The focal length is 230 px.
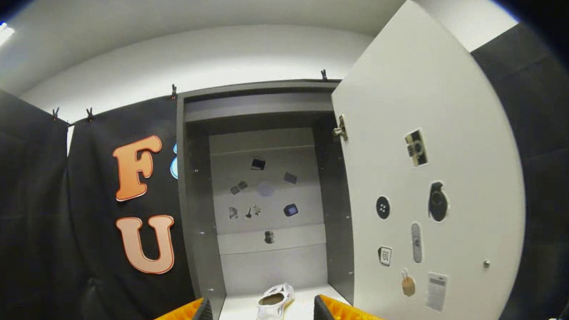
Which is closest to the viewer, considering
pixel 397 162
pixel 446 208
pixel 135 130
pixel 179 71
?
pixel 446 208

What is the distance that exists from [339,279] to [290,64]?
1215 millimetres

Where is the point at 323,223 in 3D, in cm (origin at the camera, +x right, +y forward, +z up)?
(12.9, 72.6, -23.2)

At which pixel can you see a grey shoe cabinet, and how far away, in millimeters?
[195,208], 459 millimeters

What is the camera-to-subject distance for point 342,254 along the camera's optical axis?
1.868 feet

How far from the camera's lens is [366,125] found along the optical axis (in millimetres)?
395

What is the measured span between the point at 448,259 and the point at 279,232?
559mm

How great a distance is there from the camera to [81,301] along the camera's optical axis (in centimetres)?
48.0

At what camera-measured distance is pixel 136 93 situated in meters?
1.04

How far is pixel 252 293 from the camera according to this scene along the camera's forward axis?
61.2cm

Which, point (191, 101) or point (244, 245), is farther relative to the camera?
point (244, 245)

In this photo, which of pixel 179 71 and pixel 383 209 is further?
pixel 179 71

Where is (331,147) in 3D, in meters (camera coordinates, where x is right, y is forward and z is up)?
(0.129, 0.641, 0.041)

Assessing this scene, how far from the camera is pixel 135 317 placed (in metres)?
0.59

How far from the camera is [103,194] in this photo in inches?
30.04

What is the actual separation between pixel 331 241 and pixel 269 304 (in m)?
0.29

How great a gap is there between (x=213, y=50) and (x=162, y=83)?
1.252ft

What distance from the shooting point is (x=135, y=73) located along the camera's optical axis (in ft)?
3.60

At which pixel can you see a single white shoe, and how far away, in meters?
(274,303), 0.461 meters
